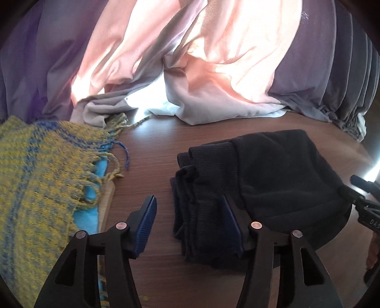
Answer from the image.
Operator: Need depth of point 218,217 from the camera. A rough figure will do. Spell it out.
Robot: Eleven centimetres.
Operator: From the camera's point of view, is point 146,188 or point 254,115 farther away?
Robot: Point 254,115.
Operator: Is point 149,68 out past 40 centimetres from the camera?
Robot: Nope.
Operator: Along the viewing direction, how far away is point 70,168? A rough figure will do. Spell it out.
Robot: Fifteen centimetres.
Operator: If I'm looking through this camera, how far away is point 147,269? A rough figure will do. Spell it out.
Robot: Twelve centimetres.
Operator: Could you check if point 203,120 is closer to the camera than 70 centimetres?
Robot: Yep.
